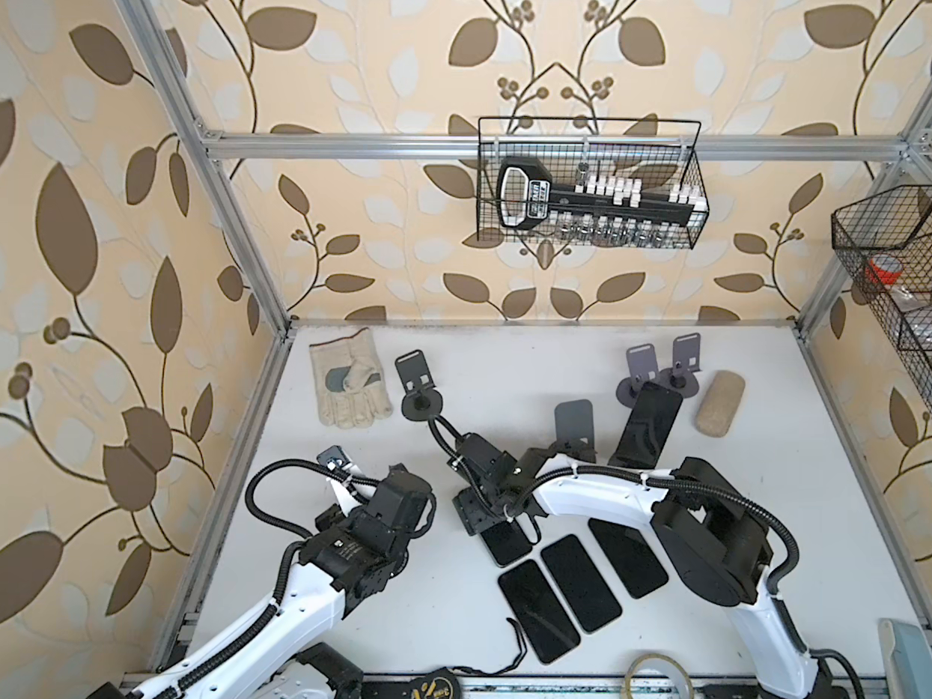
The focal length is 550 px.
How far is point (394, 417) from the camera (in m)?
1.081
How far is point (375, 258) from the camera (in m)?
1.136
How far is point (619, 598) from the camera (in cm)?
85.3
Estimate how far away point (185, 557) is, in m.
0.936
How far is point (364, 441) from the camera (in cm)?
105.0
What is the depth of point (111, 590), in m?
0.763
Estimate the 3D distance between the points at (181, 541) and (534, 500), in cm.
62.3
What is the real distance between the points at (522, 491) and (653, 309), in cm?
70.7
